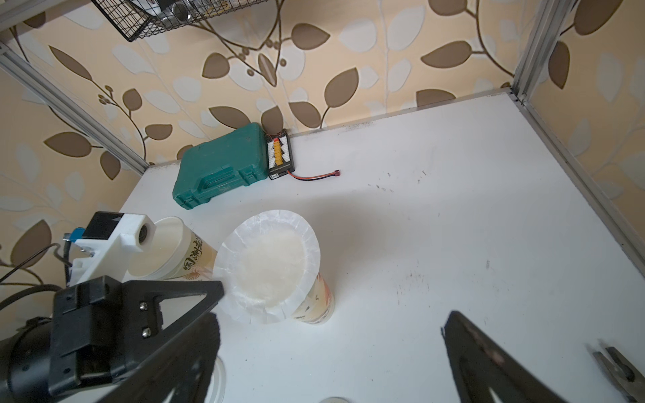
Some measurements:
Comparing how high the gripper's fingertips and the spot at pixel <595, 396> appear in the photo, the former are higher.
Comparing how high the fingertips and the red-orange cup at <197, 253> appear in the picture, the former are lower.
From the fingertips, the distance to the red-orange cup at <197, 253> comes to 12.5 inches.
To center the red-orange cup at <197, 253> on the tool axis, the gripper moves 7.9 inches left and 5.3 inches down.
